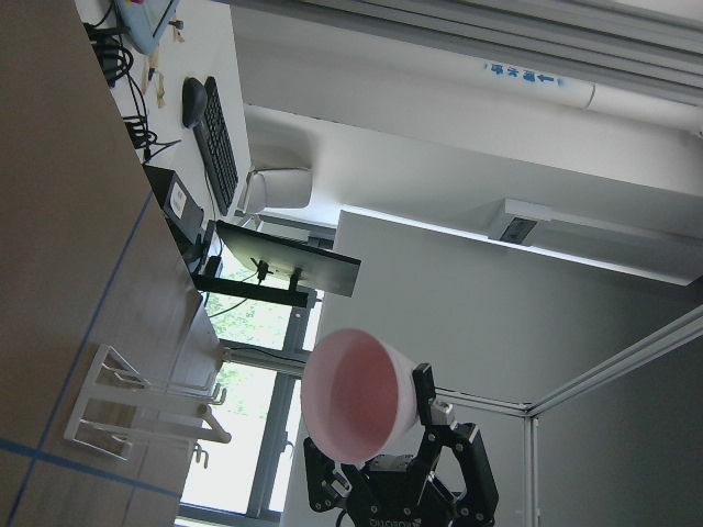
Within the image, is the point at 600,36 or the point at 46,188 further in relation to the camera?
the point at 46,188

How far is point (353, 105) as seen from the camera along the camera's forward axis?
2401mm

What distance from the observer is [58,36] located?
505 millimetres

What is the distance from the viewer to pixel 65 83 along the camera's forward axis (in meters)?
0.53

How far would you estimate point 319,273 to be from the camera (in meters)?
1.23

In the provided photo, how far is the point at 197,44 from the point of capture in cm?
111.9

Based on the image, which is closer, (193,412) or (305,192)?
(193,412)

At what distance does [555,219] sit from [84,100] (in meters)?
2.45

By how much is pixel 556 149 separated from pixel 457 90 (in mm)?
548

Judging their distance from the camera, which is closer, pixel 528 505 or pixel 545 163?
pixel 528 505

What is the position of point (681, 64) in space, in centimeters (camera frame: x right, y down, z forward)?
(28.0, -17.2, 43.1)

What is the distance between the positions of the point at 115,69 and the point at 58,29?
149 millimetres

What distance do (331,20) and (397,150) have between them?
2043 millimetres

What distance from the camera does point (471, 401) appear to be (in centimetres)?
146.7

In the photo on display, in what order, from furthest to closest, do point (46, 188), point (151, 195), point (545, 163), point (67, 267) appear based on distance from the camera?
point (545, 163) > point (151, 195) > point (67, 267) > point (46, 188)

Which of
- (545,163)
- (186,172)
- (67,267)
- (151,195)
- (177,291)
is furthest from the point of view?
(545,163)

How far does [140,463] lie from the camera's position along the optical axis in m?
0.97

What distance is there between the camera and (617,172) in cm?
236.3

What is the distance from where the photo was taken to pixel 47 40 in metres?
0.49

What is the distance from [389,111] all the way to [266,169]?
2.168 feet

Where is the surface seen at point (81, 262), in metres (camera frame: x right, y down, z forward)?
(-0.337, -0.004, 0.637)

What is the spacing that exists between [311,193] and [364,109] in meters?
0.67

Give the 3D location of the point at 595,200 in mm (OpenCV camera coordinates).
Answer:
(1201, -326, 2515)
